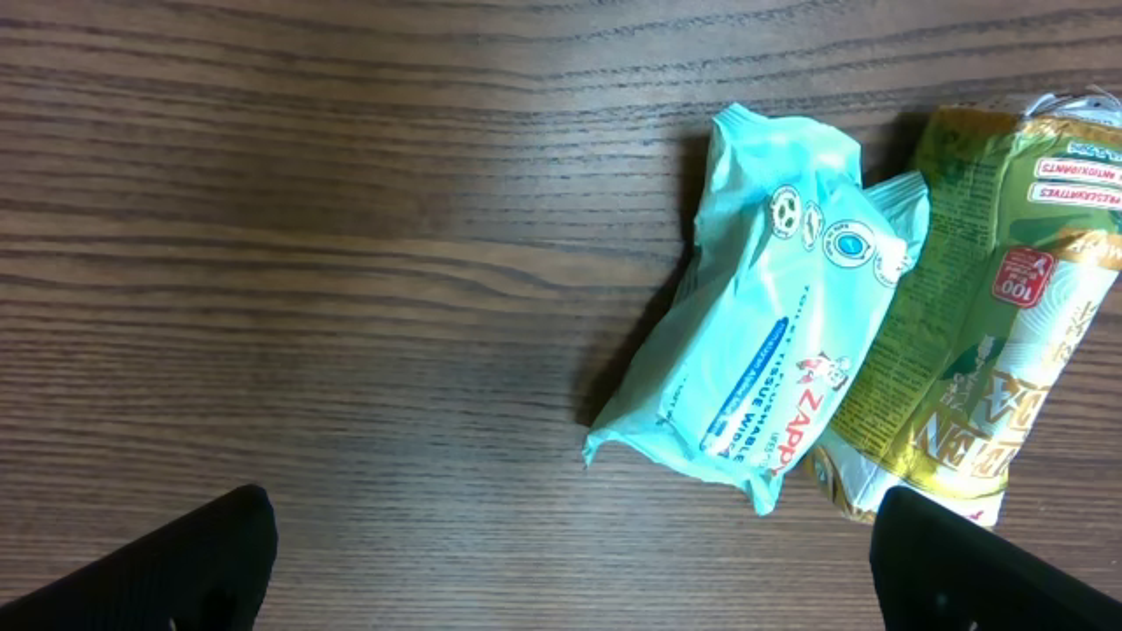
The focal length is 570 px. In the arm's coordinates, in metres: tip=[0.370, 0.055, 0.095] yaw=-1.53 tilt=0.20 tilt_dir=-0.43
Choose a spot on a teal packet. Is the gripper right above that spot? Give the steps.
Teal packet: at (809, 242)
Spot straight below the gripper: (532, 332)
Offset right in the image ≈ 0.076 m
Offset up in the image ≈ 0.035 m
Image right, in the arm's axes = (cos(yaw), sin(yaw)) = (cos(-1.53), sin(-1.53)) = (0.041, -0.999)
Image up, in the arm's axes = (-sin(yaw), cos(yaw)) = (0.999, 0.041)
Move = offset right * image right + offset up * image up = 0.076 * (0.041, -0.999) + 0.035 * (0.999, 0.041) = (0.038, -0.074) m
Goal = tip + move = (0.370, 0.055) + (0.038, -0.074) = (0.408, -0.019) m
Length of the move = sqrt(0.038^2 + (-0.074)^2) = 0.083 m
Lined up (within 0.02 m)? 0.083 >= 0.02, so no
